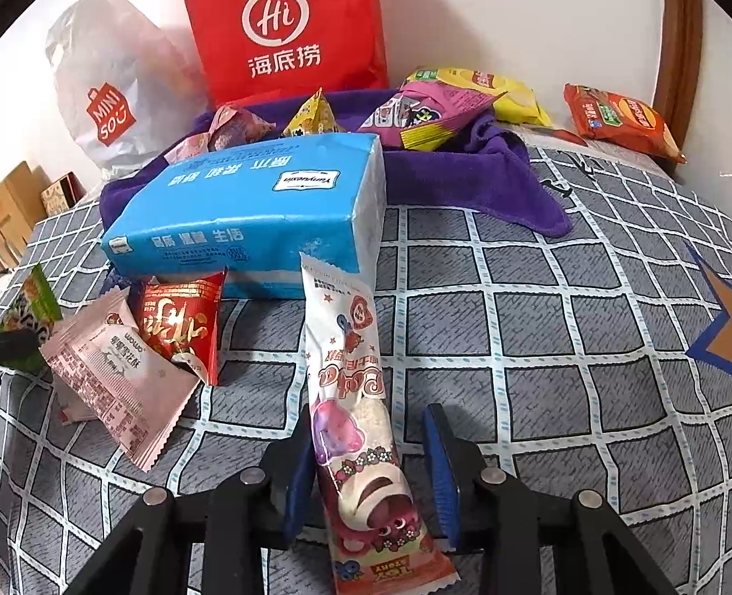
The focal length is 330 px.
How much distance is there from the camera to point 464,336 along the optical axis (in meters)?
0.142

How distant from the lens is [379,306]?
158 millimetres

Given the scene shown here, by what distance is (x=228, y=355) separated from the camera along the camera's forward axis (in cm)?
14.8

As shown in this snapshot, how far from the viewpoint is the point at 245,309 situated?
0.167m

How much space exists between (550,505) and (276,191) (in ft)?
0.488

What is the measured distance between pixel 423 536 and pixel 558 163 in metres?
0.298

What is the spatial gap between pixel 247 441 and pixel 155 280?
0.354ft

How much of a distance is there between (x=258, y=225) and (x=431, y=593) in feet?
0.494

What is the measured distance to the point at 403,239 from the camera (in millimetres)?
192

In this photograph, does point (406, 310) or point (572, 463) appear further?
point (406, 310)

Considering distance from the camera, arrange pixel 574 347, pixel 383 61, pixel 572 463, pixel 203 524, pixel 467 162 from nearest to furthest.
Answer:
pixel 203 524 < pixel 572 463 < pixel 574 347 < pixel 467 162 < pixel 383 61

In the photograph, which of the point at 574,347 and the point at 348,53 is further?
the point at 348,53

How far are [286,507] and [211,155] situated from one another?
0.640ft

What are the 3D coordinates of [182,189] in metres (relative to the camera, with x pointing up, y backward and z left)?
(0.061, -0.153, 0.099)

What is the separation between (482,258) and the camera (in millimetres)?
175

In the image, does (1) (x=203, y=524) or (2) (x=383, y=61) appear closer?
(1) (x=203, y=524)

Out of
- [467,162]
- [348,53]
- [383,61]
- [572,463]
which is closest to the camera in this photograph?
[572,463]

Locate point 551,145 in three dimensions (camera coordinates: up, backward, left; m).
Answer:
(0.170, -0.290, -0.197)

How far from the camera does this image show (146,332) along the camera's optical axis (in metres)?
0.136

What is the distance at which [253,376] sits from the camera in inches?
5.49

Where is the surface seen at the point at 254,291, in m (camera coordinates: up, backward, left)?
(0.004, -0.165, 0.058)

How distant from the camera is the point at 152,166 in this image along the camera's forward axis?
0.277 m

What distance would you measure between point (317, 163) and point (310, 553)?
6.23 inches
